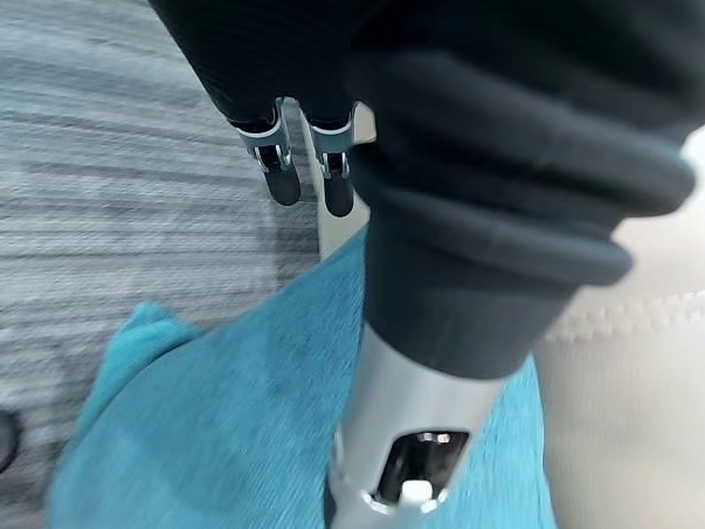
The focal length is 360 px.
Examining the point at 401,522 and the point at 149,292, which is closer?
the point at 401,522

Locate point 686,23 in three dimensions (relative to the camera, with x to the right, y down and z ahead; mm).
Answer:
(37, -26, 41)

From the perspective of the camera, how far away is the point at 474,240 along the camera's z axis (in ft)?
0.162

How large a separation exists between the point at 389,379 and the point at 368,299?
0.014 metres

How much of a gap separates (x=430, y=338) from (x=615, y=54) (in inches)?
1.63

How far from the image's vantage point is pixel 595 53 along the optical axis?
0.139ft

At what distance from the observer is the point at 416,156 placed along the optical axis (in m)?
0.052

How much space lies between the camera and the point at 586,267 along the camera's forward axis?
52mm

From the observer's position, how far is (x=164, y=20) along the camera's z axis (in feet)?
0.252

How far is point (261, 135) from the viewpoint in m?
0.154

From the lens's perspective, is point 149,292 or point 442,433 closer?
point 442,433

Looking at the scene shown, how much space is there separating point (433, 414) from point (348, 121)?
112mm

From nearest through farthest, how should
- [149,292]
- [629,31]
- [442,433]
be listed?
[629,31]
[442,433]
[149,292]

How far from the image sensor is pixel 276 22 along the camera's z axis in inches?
2.84

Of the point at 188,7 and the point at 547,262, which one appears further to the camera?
the point at 188,7

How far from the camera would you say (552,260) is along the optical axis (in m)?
0.050

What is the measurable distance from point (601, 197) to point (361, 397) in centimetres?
4.9

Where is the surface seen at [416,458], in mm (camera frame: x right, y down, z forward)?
(12, 35, 63)

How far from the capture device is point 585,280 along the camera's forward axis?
5.3 cm

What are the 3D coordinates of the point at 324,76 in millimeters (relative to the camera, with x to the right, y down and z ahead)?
(-7, -44, 90)

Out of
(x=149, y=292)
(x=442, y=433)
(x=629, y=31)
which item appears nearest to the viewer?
(x=629, y=31)

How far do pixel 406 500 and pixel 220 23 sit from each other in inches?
3.84
